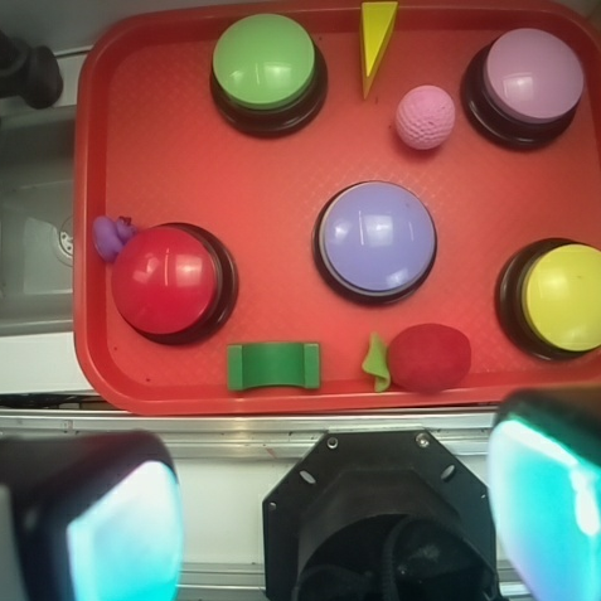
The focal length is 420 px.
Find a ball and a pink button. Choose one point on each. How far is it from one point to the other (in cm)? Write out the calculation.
Ball: pixel (425, 116), depth: about 27.4 cm
Pink button: pixel (531, 78), depth: about 27.6 cm
Gap in the image plane: about 8.1 cm
Depth gap = 27.6 - 27.4 = 0.2 cm
Straight-line distance = sqrt(gap in the image plane^2 + depth gap^2) = sqrt(8.1^2 + 0.2^2) = 8.1 cm
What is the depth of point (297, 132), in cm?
30.9
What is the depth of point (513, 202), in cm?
30.6
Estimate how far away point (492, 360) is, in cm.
30.1
